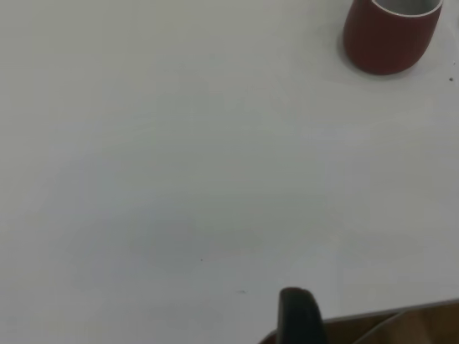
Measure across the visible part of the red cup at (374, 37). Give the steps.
True size ≈ 8.8 cm
Endpoints: (343, 37), (431, 37)
Apparent size = 431 − 343 = 88 px
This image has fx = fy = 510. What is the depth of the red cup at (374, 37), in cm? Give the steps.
Distance from the camera = focal length × true size / apparent size = 510 × 8.8 / 88 = 51.0 cm
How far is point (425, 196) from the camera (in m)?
0.509
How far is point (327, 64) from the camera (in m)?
0.577
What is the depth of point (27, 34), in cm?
58.4
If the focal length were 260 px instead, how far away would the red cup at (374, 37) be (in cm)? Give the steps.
Distance from the camera = focal length × true size / apparent size = 260 × 8.8 / 88 = 26.0 cm
